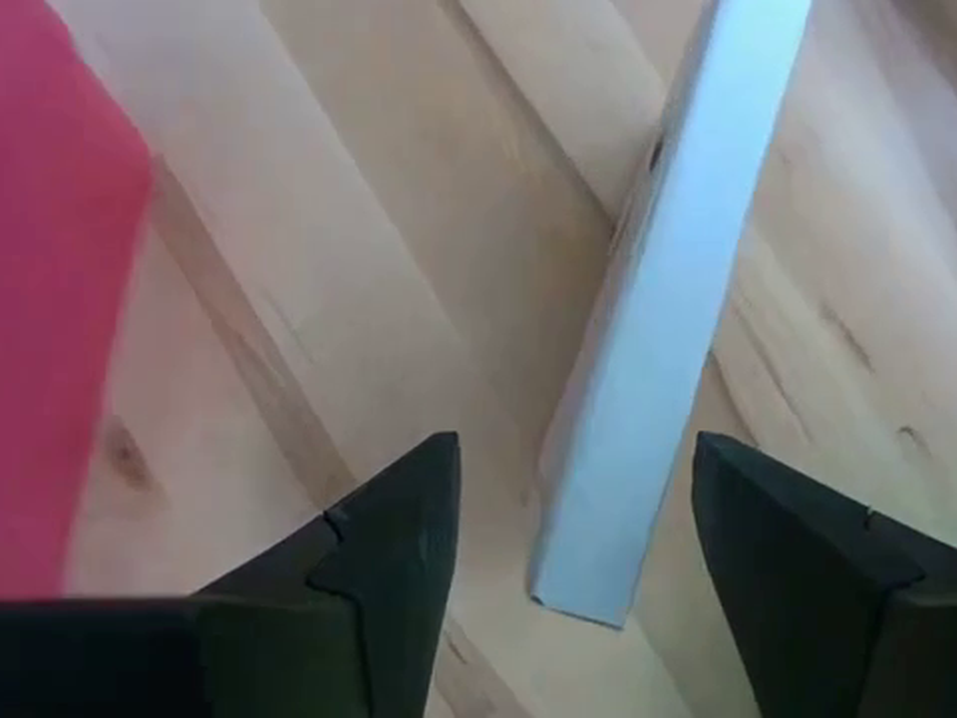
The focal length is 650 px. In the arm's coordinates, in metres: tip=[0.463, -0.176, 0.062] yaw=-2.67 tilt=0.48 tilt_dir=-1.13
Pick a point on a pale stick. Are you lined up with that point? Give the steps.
Pale stick: at (660, 328)
Where the gripper would land: (588, 468)
Gap right in the image ≈ 0.008 m
Gap up in the image ≈ 0.021 m
Image right, in the arm's axes = (cos(yaw), sin(yaw)) = (cos(-2.67), sin(-2.67)) = (-0.891, -0.454)
Image up, in the arm's axes = (-sin(yaw), cos(yaw)) = (0.454, -0.891)
Move = gap right × image right + gap up × image up = 0.008 × (-0.891, -0.454) + 0.021 × (0.454, -0.891) = (0.002, -0.022) m
New position = tip + move = (0.463, -0.176) + (0.002, -0.022) = (0.465, -0.198) m
Length of the move = √(0.002² + (-0.022)²) = 0.022 m
Lined up (within 0.02 m)? 0.022 ≥ 0.02, so no
